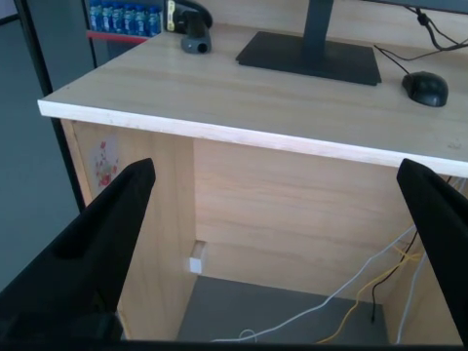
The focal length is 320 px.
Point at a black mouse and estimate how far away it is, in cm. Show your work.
Location: (425, 86)
Edge pixels: (403, 82), (447, 94)
Size in pixels = sqrt((447 - 403)^2 + (94 - 82)^2) = 46 px
Physical size ≈ 6.5 cm
Depth = focal length * physical size / size in pixels = 320 * 6.5 / 46 = 45.2 cm
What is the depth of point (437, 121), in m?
0.409
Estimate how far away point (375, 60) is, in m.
0.579
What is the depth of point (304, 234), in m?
1.098
